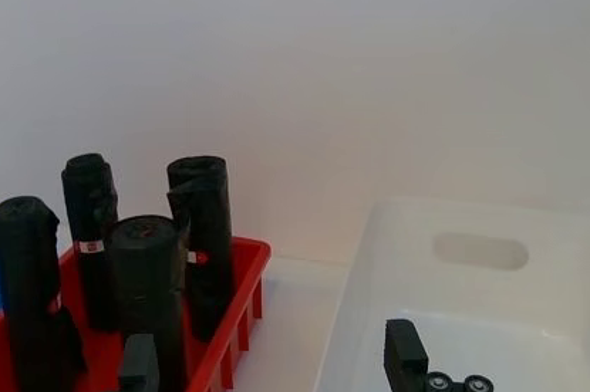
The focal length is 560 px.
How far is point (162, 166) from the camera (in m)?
0.63
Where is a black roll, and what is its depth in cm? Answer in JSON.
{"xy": [47, 350], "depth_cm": 39.6}
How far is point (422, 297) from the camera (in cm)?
51.1
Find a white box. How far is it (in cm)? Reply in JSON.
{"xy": [533, 300], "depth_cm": 47.8}
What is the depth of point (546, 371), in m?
0.44
